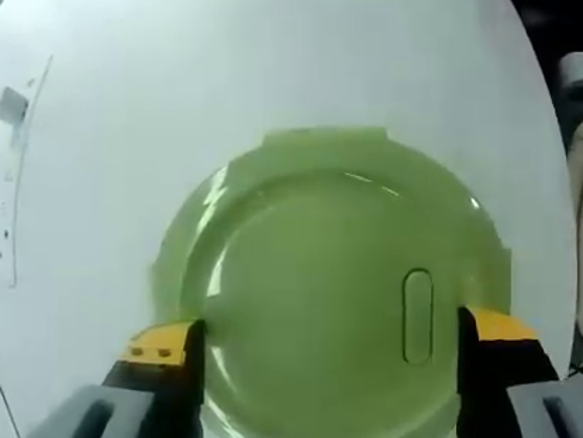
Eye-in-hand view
Tell me how far into the scene the white tabletop at (220, 47) sits, measured from the camera. Answer in cm.

21.7

How far is the round green lid at (318, 300) from where the picture was taken? Answer in cm.

12.0

From where the camera stands, is the spot at (456, 197) or the spot at (337, 14) closer?

spot at (456, 197)

distance camera the spot at (255, 182)
Answer in cm.

12.6

How do the spot at (395, 400) and the spot at (231, 89) compare, which is closer to the camera?

spot at (395, 400)

From where the camera stands, is the spot at (517, 151) or the spot at (193, 286) closer?

spot at (193, 286)

